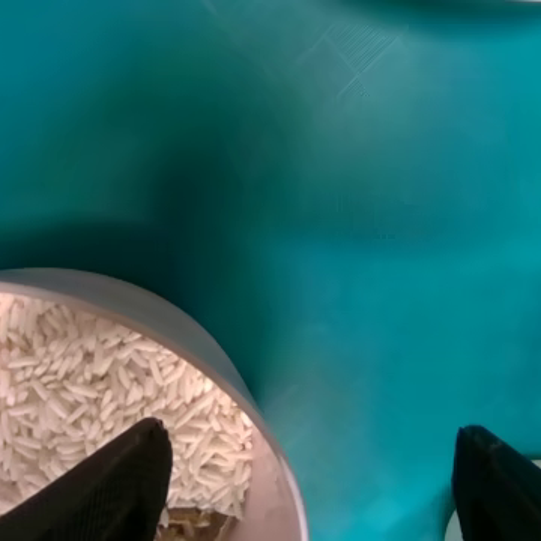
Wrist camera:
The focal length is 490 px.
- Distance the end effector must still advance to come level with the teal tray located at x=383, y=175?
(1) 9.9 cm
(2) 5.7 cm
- (2) 5.7 cm
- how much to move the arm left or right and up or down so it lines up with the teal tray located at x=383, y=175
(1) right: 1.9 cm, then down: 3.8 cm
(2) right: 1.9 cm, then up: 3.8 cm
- (2) right: 1.9 cm, then up: 3.8 cm
